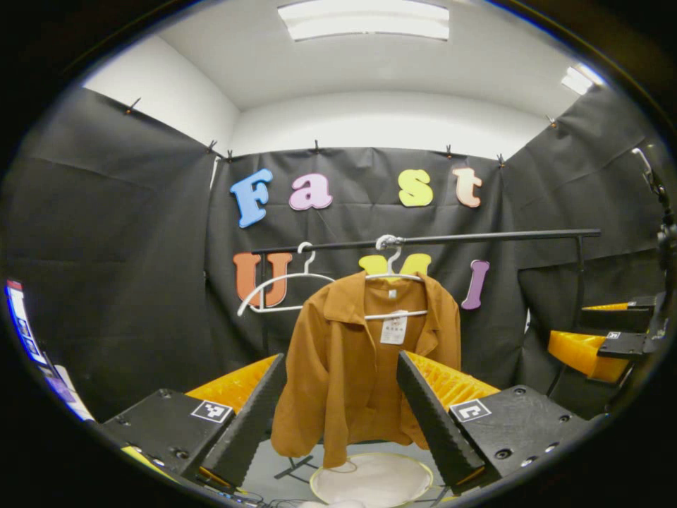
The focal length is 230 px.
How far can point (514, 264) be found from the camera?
844 mm

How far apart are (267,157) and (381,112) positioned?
104.5 cm

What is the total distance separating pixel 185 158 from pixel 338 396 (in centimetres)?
127.2

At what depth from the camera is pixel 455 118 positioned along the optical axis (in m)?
1.344

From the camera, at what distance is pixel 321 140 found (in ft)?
3.755

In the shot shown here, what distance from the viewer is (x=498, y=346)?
0.818 meters

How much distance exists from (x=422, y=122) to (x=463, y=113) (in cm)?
45.4

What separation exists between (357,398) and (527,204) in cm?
115.9

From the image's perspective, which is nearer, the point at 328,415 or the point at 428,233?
the point at 328,415

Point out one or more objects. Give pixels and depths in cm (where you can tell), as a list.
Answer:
- empty white hanger (279, 279)
- brown shirt (352, 353): 40.6 cm
- black rail (458, 238)
- round white laundry hamper (372, 478)

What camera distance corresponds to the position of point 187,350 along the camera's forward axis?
31.51 inches

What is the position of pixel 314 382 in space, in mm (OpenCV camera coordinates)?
(-47, 270, 360)

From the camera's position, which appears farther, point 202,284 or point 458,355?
point 202,284

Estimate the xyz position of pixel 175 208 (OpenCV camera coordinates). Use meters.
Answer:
(-0.770, -0.245, 0.849)

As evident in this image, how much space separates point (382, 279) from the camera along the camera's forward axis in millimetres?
464

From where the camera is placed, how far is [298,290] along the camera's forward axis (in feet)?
3.346

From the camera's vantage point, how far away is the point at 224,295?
3.370 ft
